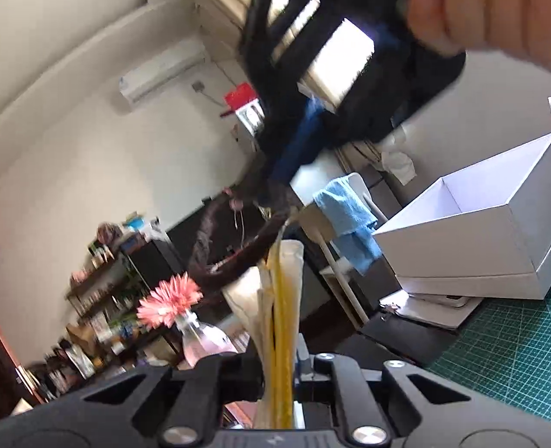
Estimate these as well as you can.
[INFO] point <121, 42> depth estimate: 194 cm
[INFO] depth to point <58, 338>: 188 cm
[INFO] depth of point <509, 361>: 22 cm
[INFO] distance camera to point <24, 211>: 200 cm
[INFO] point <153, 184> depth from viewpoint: 215 cm
